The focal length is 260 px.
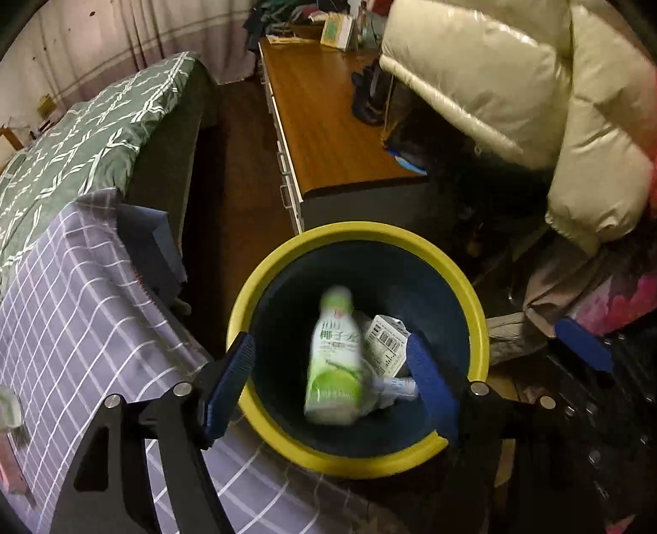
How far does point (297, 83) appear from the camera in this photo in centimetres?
71.0

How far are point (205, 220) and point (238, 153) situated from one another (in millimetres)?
537

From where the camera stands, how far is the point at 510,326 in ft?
1.177

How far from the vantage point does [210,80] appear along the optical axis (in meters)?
1.429

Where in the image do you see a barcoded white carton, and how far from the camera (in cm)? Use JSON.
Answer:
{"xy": [387, 345], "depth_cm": 32.5}

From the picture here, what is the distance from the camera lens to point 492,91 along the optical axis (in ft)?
0.488

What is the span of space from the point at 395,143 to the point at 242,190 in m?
0.997

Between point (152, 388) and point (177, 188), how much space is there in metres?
0.954

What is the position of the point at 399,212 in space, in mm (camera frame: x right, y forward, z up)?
(152, 536, 118)

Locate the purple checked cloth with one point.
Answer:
(76,332)

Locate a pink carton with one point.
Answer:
(4, 463)

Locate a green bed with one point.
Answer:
[76, 154]

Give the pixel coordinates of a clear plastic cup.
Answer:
(4,410)

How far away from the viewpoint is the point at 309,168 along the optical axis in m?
0.486

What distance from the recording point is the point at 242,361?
0.310 feet

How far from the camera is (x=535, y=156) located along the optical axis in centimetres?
16.2

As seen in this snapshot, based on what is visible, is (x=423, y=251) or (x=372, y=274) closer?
(x=423, y=251)

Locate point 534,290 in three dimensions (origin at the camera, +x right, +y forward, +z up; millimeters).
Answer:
(276, 268, -30)

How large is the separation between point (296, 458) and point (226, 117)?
212.0 centimetres

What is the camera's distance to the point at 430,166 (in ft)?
1.342

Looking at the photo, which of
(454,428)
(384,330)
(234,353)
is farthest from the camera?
(384,330)

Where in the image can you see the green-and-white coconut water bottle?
[334,357]

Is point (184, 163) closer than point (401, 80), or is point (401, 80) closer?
point (401, 80)
